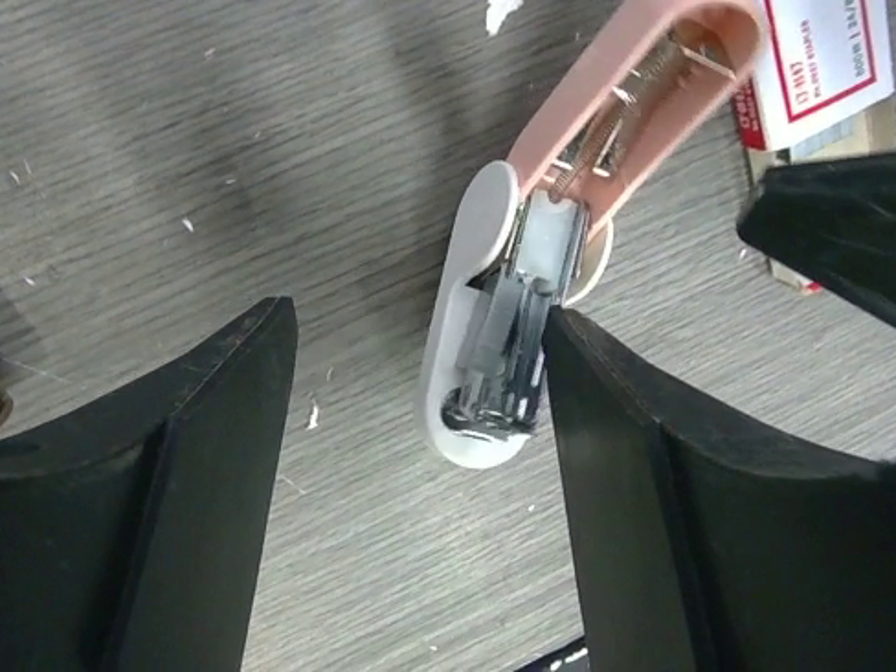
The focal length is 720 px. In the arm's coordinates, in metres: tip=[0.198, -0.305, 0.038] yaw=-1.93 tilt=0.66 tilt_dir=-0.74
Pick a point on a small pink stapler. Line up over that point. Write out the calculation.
Small pink stapler: pixel (678, 46)
Where the gripper would land: (390, 278)
Gap right in the picture ≈ 0.044 m
Gap up in the picture ≈ 0.055 m
Picture right, in the arm's axes = (cos(yaw), sin(yaw)) = (cos(-1.93), sin(-1.93)) = (-0.352, -0.936)
Picture up, in the arm's axes = (-sin(yaw), cos(yaw)) = (0.936, -0.352)
Move = gap right * picture right + gap up * picture up = 0.044 * (-0.352, -0.936) + 0.055 * (0.936, -0.352) = (0.036, -0.061) m
Goal = tip + move = (0.198, -0.305) + (0.036, -0.061) = (0.234, -0.366) m
Distance to move = sqrt(0.036^2 + (-0.061)^2) = 0.071 m
Lined up to begin with (within 0.02 m)? 0.071 >= 0.02, so no
